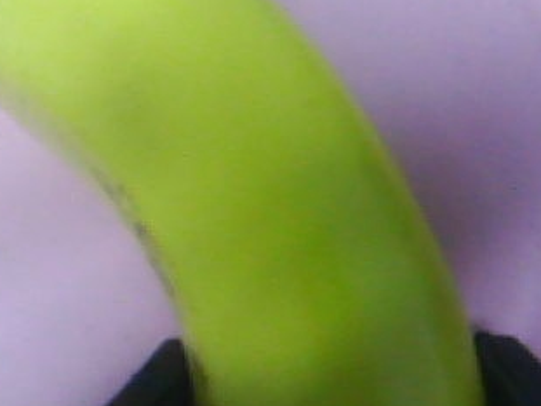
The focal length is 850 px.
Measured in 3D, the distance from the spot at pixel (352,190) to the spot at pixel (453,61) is 5.8 centimetres.
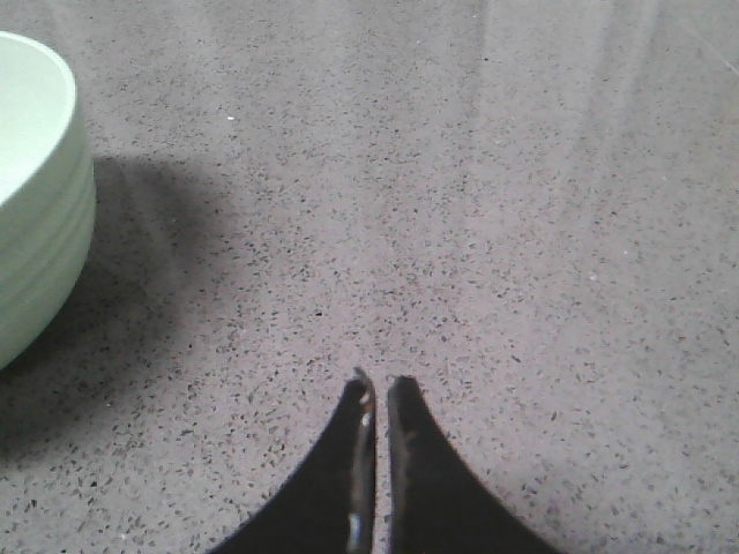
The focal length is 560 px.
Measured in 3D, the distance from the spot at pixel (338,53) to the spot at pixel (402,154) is 14.3 centimetres.
